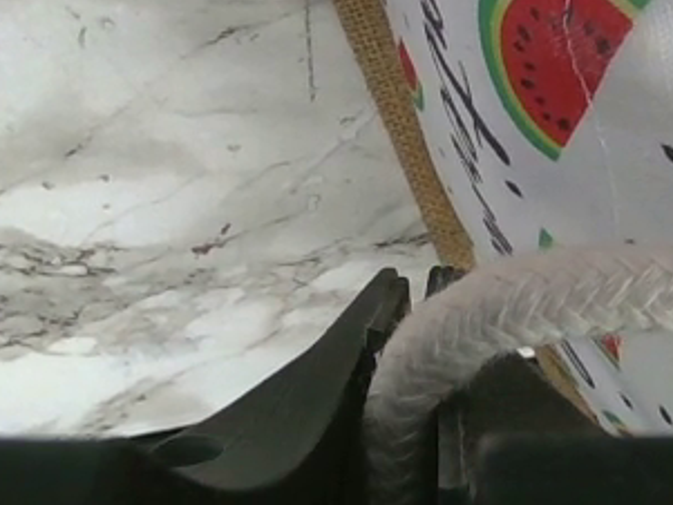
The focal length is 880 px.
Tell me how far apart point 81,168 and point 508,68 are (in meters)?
0.15

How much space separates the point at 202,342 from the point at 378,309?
190 mm

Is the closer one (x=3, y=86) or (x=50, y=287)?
(x=3, y=86)

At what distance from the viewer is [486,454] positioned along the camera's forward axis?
0.114 ft

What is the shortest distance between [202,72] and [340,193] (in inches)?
2.42

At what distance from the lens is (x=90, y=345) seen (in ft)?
0.95

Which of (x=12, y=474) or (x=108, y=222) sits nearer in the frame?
(x=12, y=474)

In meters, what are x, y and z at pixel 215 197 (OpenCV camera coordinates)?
(-0.035, -0.017, 0.270)

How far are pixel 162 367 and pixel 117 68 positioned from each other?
0.11 metres

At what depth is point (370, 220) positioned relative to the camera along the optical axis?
0.958 feet

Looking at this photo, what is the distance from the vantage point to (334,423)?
83mm

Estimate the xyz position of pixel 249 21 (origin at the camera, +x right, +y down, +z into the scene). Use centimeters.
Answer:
(-2.4, -6.3, 24.0)

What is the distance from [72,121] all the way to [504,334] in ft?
0.60

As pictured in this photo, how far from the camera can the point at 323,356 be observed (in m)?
0.10

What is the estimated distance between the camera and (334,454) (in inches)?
2.96

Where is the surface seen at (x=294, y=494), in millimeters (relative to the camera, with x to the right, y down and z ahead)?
(-2, 12, 47)

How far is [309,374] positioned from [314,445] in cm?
2.2

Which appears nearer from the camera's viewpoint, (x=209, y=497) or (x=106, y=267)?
(x=209, y=497)

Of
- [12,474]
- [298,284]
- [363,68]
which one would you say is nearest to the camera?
[12,474]

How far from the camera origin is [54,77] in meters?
0.24

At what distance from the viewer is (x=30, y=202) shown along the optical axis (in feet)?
0.84

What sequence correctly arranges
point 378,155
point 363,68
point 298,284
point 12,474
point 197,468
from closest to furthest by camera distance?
point 12,474
point 197,468
point 363,68
point 378,155
point 298,284

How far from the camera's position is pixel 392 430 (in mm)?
83
